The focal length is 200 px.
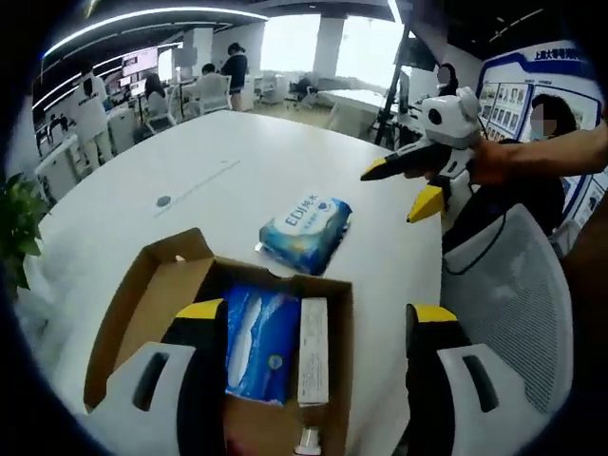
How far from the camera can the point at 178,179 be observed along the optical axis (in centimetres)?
43.9

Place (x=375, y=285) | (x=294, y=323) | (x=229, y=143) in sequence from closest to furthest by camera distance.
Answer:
(x=294, y=323) → (x=375, y=285) → (x=229, y=143)

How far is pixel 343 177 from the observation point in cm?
52.9

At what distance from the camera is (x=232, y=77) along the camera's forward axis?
2.44 metres

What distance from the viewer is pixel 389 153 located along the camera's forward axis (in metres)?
0.73

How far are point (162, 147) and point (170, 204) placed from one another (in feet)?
1.34

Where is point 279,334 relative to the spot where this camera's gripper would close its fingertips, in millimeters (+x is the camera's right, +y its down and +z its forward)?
(-30, 63, 52)

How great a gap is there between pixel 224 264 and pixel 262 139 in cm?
58.1

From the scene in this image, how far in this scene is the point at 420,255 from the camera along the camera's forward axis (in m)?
0.36

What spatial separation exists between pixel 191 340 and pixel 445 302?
1.271 feet

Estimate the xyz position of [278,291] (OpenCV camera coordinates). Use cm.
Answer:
(-3.8, 7.9, 21.7)

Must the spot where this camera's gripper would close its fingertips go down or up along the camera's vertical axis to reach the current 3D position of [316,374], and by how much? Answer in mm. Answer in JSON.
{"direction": "down", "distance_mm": 92}

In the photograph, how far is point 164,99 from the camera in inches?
65.76

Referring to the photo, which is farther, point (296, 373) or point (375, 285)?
point (375, 285)

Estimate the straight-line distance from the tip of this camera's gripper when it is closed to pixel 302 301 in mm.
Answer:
89

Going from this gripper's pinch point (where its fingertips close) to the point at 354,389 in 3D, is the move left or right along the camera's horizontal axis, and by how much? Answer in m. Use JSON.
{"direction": "right", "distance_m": 0.055}

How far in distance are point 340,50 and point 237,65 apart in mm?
2734

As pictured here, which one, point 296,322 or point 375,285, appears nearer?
point 296,322

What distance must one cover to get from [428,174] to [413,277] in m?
0.18

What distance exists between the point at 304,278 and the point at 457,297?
282 millimetres

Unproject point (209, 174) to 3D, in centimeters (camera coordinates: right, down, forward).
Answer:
(-26.9, -12.2, 46.7)

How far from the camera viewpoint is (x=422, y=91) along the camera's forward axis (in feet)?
11.58

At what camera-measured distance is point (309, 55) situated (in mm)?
3809

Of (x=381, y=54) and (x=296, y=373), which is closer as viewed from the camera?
(x=296, y=373)

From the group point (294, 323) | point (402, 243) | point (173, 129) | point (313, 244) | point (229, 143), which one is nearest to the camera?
point (294, 323)

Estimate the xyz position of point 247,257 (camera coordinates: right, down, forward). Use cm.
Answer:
(-10.4, 5.9, 30.8)

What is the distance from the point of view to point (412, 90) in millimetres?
3623
